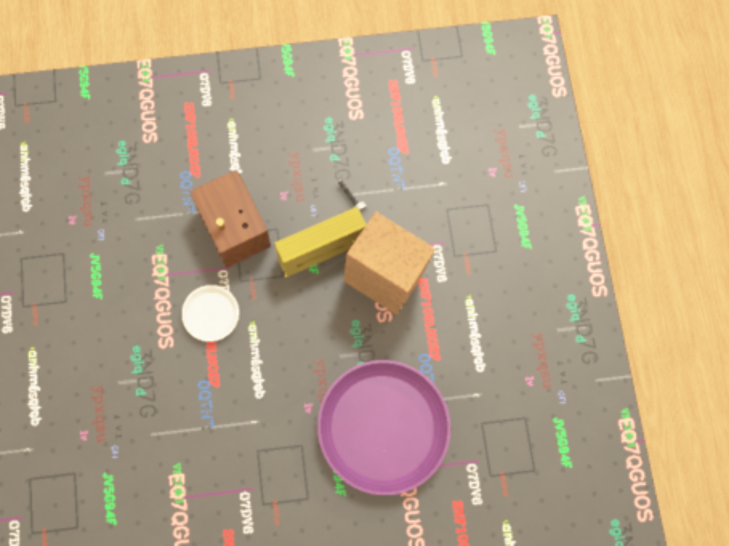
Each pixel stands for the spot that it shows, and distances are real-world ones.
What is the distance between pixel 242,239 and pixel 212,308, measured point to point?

88 millimeters

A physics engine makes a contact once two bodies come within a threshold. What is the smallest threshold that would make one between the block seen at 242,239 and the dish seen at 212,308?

22 millimeters

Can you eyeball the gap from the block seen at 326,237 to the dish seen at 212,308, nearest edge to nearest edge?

56 millimeters

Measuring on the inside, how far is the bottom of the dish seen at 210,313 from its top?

8 millimeters

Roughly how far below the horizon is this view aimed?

77°

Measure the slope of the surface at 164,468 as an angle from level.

0°

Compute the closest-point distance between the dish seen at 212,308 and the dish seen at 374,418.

113 millimeters

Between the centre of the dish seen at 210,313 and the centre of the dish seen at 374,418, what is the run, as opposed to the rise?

204 millimeters

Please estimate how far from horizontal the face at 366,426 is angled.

0°

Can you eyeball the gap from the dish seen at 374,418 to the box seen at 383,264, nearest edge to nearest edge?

50 millimeters

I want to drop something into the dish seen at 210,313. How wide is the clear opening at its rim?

52 millimeters

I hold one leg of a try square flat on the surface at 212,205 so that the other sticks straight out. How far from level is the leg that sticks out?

90°

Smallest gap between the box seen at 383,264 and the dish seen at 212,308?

110 millimeters

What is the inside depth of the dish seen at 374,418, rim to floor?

18 millimeters

